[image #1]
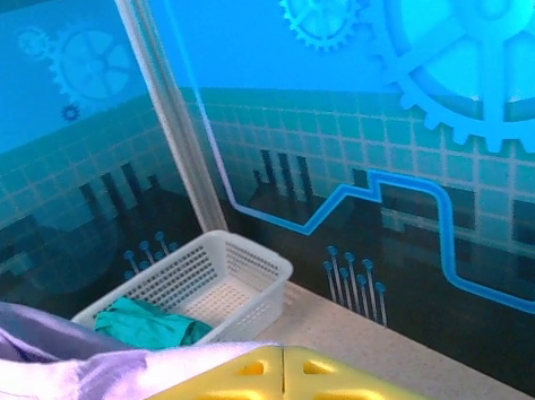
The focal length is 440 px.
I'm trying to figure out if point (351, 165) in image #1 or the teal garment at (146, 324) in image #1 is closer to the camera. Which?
Point (351, 165) in image #1.

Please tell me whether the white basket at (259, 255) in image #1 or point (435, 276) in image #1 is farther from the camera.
The white basket at (259, 255) in image #1.

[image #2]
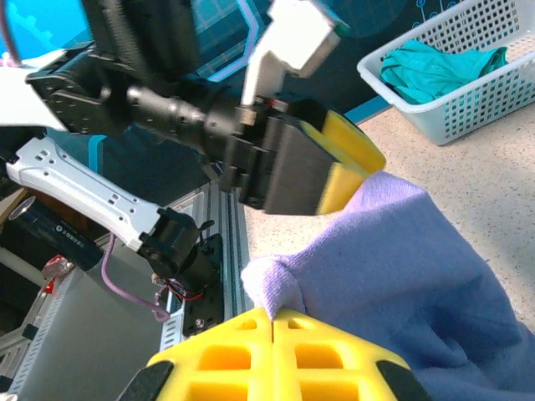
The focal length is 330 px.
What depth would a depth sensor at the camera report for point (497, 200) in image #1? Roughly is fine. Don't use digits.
Four hundred sixty-nine millimetres.

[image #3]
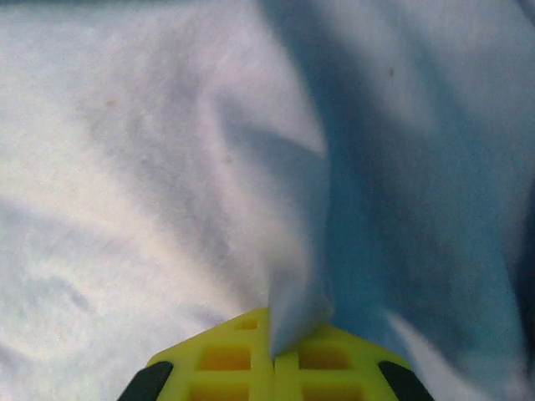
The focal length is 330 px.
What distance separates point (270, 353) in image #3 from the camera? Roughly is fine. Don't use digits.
Sixty-six millimetres.

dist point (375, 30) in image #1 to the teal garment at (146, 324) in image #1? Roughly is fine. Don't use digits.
Five hundred sixty-eight millimetres.

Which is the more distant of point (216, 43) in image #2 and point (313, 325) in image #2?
Point (216, 43) in image #2.

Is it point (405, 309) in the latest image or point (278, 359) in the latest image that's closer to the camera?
Point (278, 359) in the latest image.

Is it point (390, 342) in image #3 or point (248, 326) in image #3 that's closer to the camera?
Point (248, 326) in image #3.

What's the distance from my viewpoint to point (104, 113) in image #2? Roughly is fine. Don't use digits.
Two hundred forty-eight millimetres.

